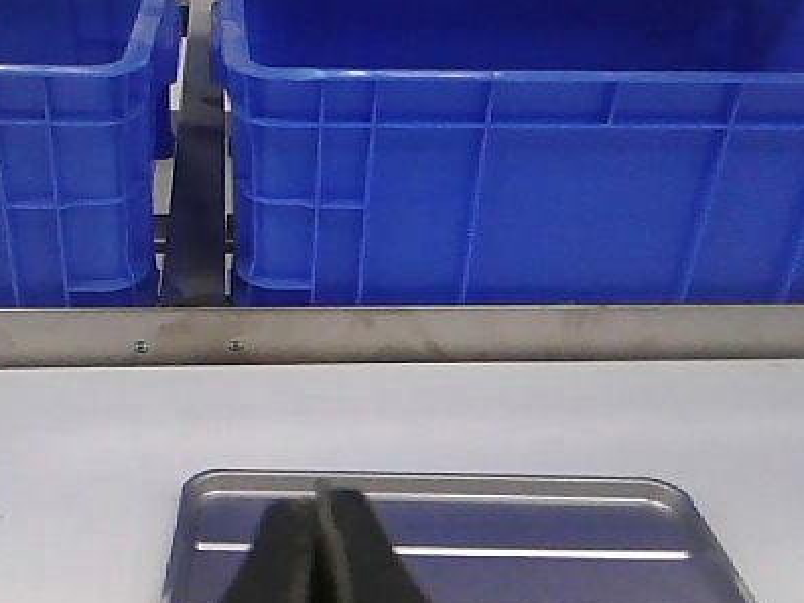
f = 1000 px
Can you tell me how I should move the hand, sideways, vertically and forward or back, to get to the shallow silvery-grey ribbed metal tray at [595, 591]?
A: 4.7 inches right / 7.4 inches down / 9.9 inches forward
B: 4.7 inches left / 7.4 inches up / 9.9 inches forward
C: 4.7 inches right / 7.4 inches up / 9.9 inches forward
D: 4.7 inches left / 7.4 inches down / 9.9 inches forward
A
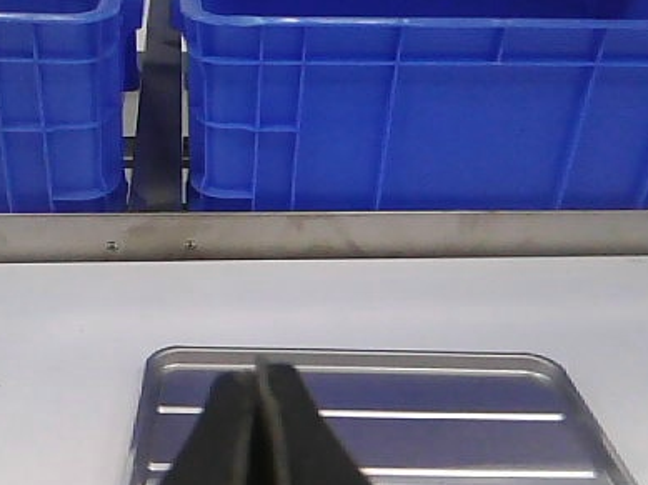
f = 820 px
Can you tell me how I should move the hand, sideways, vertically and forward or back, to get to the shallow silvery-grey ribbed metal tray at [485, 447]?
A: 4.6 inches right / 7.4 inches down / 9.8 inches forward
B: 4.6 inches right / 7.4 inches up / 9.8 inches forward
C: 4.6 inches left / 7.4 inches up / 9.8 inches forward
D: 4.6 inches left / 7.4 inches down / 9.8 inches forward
A
